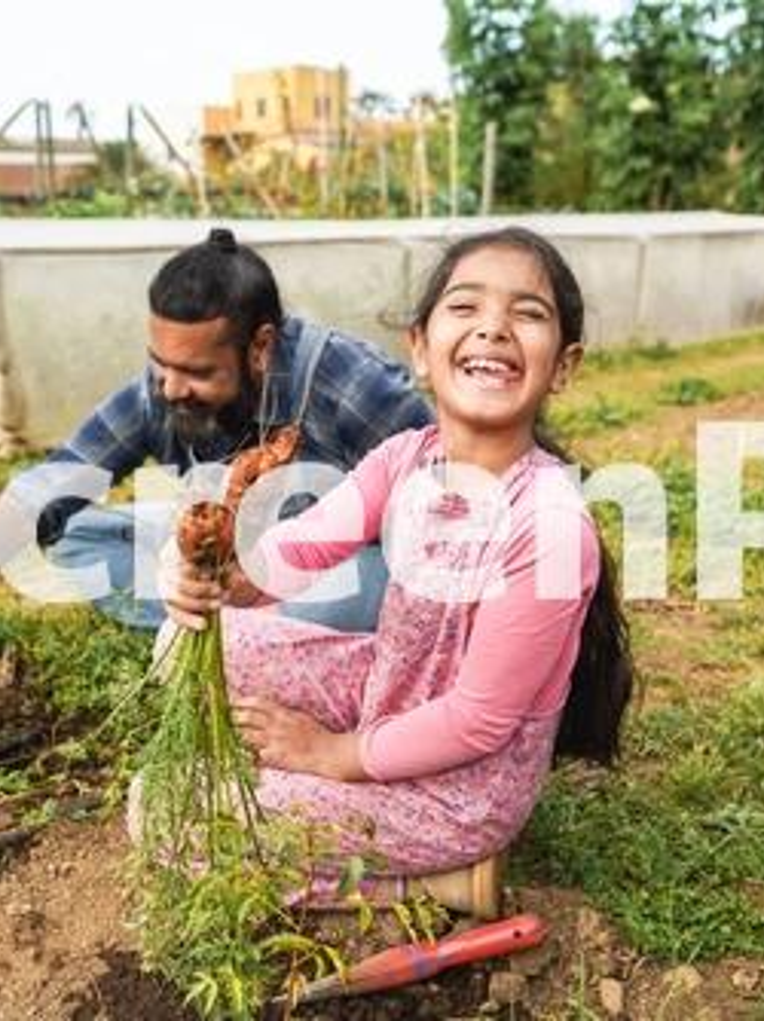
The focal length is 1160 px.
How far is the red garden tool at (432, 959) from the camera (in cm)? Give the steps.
Edge pixels: (292, 998), (546, 928)
Physical size across the view ~ 34.5 cm
Apparent size = sqrt((546 - 292)**2 + (998 - 928)**2) = 263 px
Depth = focal length * physical size / apparent size = 1160 * 34.5 / 263 = 152.2 cm
